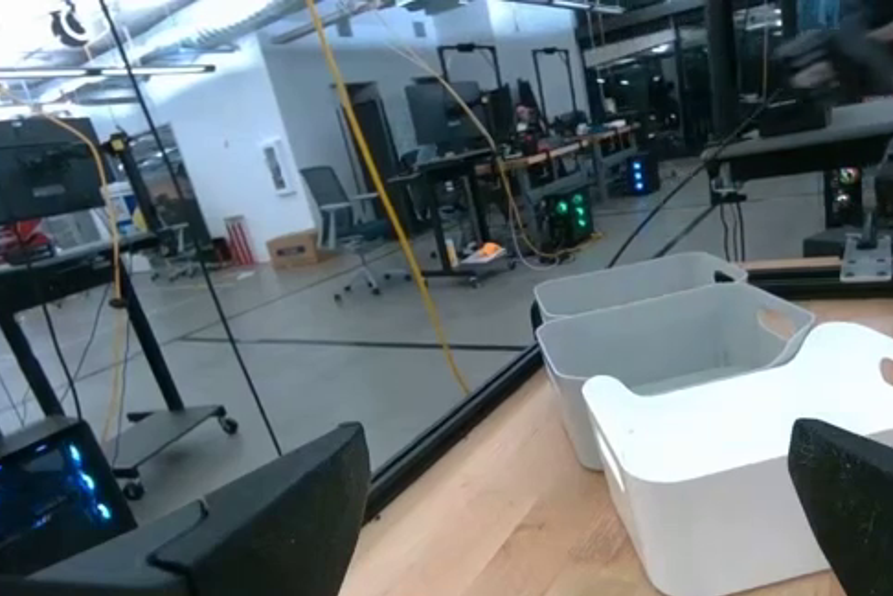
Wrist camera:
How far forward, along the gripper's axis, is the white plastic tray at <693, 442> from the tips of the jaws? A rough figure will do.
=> 25 cm
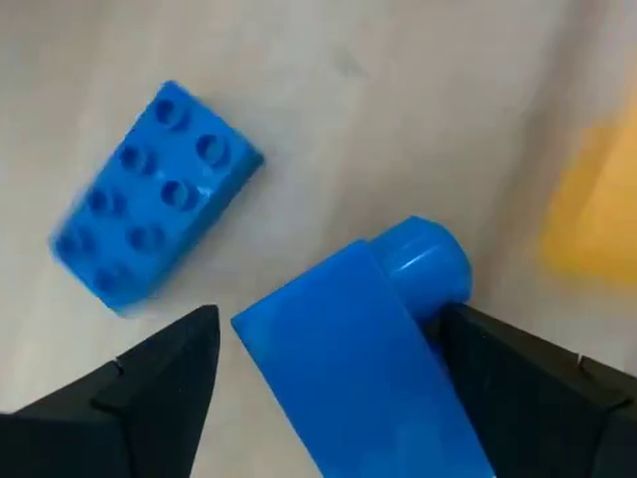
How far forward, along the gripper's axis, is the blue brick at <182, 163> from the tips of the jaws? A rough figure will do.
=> 2 cm
